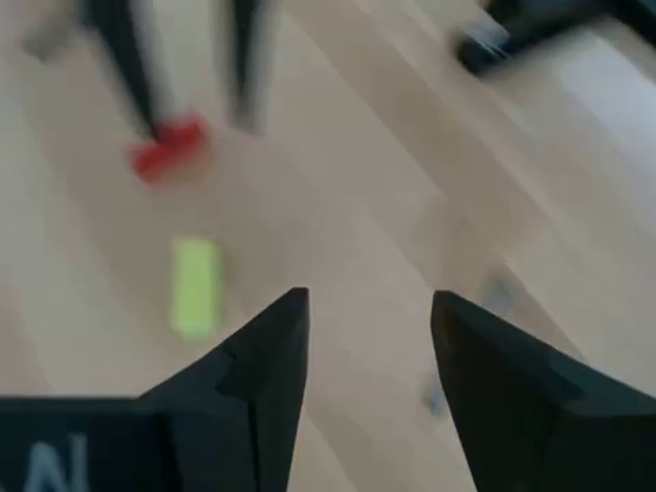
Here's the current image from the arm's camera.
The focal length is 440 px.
| camera-to-point (596,93) distance | 13.1 inches |
| Euclidean distance point (420,231) to point (596,93) | 7.7 inches |
| deeper of point (8,287) and point (250,32) | point (8,287) |
| point (574,295) depth | 10.2 inches |
| camera-to-point (420,231) distance | 10.5 inches |
| estimated 3D distance, point (574,295) to point (250,32) | 9.2 inches |
